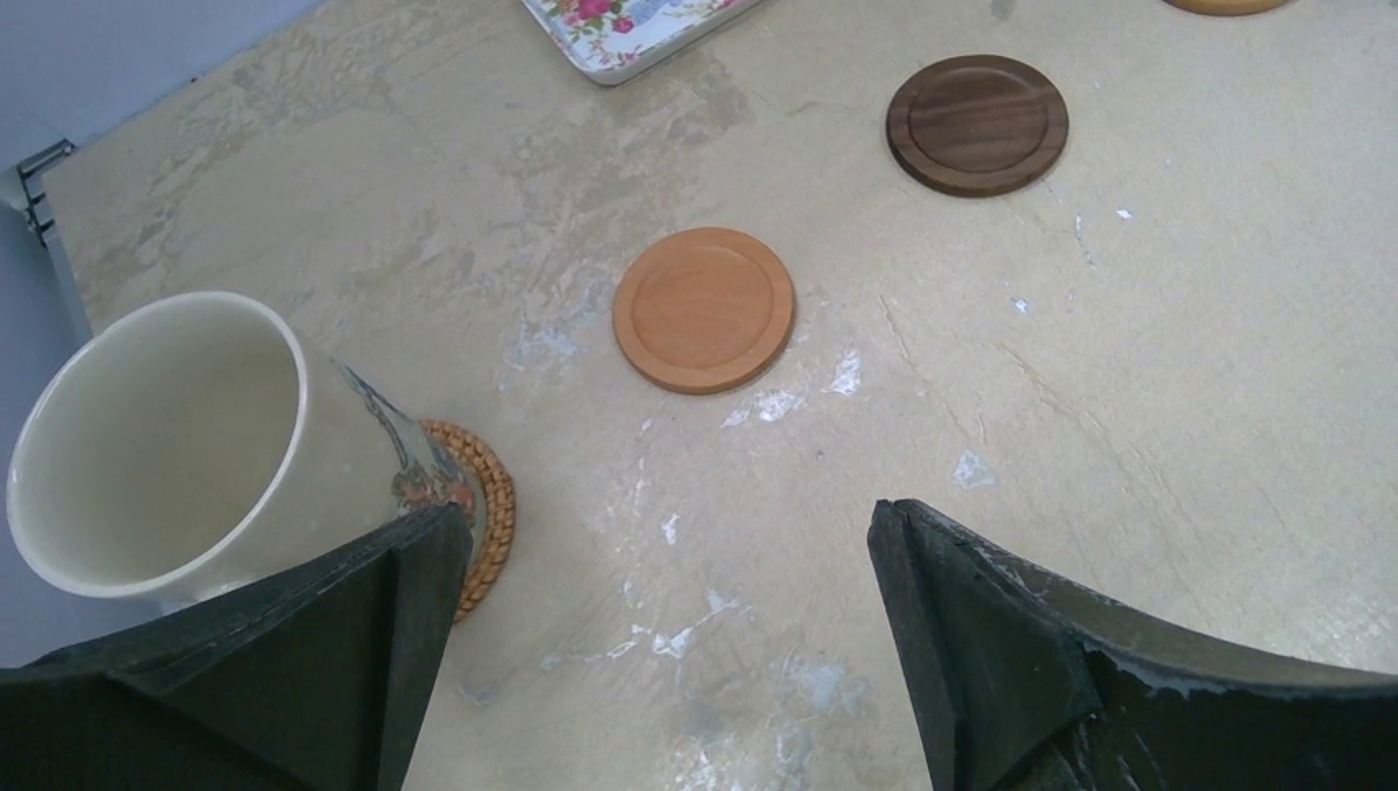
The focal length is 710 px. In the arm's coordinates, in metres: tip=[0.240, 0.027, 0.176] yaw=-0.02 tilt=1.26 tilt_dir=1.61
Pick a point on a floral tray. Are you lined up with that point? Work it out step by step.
Floral tray: at (633, 42)
Going straight down, the gripper lands at: (763, 621)
Gap right in the picture ≈ -0.066 m
Gap up in the picture ≈ 0.337 m
Picture right, in the arm's axes = (cos(yaw), sin(yaw)) = (cos(-0.02), sin(-0.02)) = (1.000, -0.020)
Picture up, in the arm's axes = (-sin(yaw), cos(yaw)) = (0.020, 1.000)
Move = gap right × picture right + gap up × picture up = -0.066 × (1.000, -0.020) + 0.337 × (0.020, 1.000) = (-0.059, 0.338) m
New position = tip + move = (0.240, 0.027) + (-0.059, 0.338) = (0.181, 0.365) m
Length of the move = √((-0.059)² + 0.338²) = 0.343 m
Lined up (within 0.02 m)? 0.343 ≥ 0.02, so no
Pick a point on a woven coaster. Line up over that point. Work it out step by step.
Woven coaster: at (492, 561)
Going straight down, the gripper lands at: (763, 621)
Gap right in the picture ≈ -0.121 m
Gap up in the picture ≈ 0.028 m
Picture right, in the arm's axes = (cos(yaw), sin(yaw)) = (cos(-0.02), sin(-0.02)) = (1.000, -0.020)
Picture up, in the arm's axes = (-sin(yaw), cos(yaw)) = (0.020, 1.000)
Move = gap right × picture right + gap up × picture up = -0.121 × (1.000, -0.020) + 0.028 × (0.020, 1.000) = (-0.120, 0.030) m
New position = tip + move = (0.240, 0.027) + (-0.120, 0.030) = (0.120, 0.057) m
Length of the move = √((-0.120)² + 0.030²) = 0.124 m
Already lined up (within 0.02 m)? 0.124 ≥ 0.02, so no
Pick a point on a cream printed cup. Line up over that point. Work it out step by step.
Cream printed cup: at (216, 454)
Going straight down, the gripper lands at: (763, 621)
Gap right in the picture ≈ -0.185 m
Gap up in the picture ≈ 0.049 m
Picture right, in the arm's axes = (cos(yaw), sin(yaw)) = (cos(-0.02), sin(-0.02)) = (1.000, -0.020)
Picture up, in the arm's axes = (-sin(yaw), cos(yaw)) = (0.020, 1.000)
Move = gap right × picture right + gap up × picture up = -0.185 × (1.000, -0.020) + 0.049 × (0.020, 1.000) = (-0.184, 0.053) m
New position = tip + move = (0.240, 0.027) + (-0.184, 0.053) = (0.056, 0.080) m
Length of the move = √((-0.184)² + 0.053²) = 0.191 m
Already lined up (within 0.02 m)? 0.191 ≥ 0.02, so no
